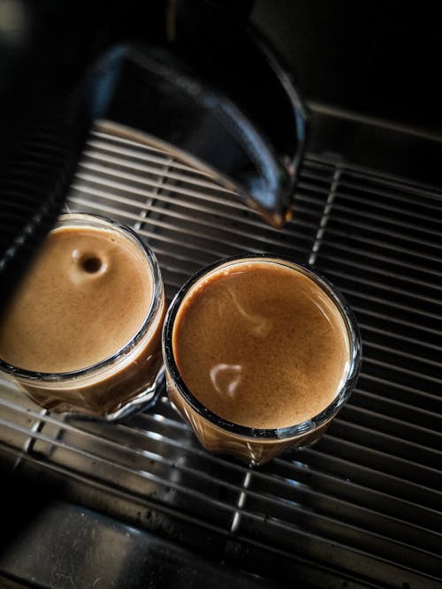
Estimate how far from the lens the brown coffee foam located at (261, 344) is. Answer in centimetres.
Around 28.7cm.
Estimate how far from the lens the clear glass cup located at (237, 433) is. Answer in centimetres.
Around 25.9cm.
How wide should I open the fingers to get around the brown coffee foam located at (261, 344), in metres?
0.062m, roughly.
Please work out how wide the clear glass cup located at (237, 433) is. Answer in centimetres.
I'd put it at 6.8cm.
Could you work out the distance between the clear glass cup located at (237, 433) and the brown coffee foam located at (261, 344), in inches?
Around 1.6in.
